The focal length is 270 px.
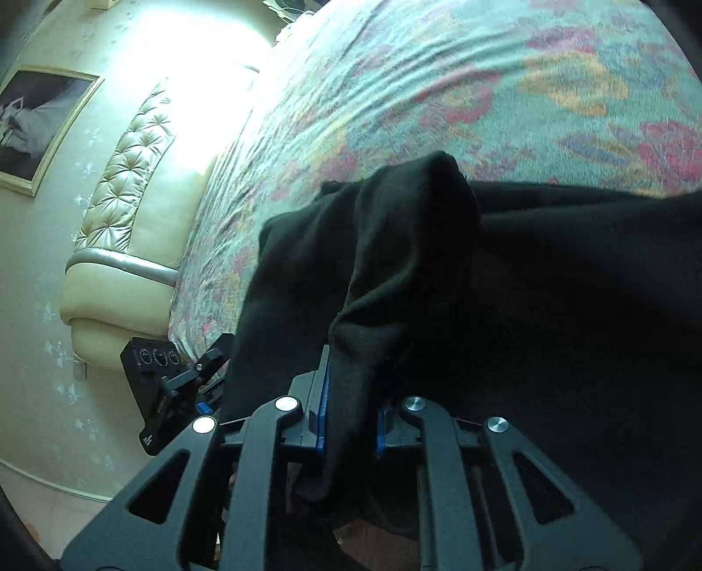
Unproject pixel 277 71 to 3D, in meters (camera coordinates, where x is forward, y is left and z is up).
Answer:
(0.743, 0.282, 0.799)

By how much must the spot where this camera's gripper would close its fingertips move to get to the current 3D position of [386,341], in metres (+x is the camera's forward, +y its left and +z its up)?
(-0.037, -0.011, 0.017)

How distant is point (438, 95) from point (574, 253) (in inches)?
6.13

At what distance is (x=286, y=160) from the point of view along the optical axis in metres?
0.346

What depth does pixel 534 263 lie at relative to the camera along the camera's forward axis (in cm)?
9.5

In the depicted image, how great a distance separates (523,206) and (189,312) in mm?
745

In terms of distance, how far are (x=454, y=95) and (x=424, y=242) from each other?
14.4 cm

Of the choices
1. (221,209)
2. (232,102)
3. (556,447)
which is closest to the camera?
(556,447)

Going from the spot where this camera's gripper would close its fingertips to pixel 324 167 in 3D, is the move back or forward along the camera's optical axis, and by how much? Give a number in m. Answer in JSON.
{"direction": "forward", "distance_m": 0.128}

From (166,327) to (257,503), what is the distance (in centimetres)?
109.0

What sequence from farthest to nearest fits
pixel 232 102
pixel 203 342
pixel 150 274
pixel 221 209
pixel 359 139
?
pixel 232 102, pixel 150 274, pixel 221 209, pixel 203 342, pixel 359 139

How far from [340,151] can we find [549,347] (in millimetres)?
237

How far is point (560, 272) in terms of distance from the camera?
8.5cm

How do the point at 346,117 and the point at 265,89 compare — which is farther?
the point at 265,89

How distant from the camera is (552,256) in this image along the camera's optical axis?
0.291 ft

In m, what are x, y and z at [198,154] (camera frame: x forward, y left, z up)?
(0.987, 0.715, 0.604)

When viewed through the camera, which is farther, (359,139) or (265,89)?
(265,89)

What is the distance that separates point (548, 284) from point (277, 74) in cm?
102.2

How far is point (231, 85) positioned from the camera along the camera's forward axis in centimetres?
106.4

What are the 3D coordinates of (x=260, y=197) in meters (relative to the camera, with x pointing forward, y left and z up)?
(0.389, 0.144, 0.138)

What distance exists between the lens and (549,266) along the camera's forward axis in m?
0.090

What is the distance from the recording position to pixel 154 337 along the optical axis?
84.2 centimetres

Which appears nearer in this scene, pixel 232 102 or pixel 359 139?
pixel 359 139

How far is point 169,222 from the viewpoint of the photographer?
2.985 ft

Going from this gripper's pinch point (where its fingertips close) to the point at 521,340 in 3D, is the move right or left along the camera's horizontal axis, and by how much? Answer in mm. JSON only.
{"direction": "right", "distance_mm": 68}

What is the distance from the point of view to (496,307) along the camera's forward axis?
104mm

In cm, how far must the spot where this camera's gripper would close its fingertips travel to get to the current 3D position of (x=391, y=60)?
30.1
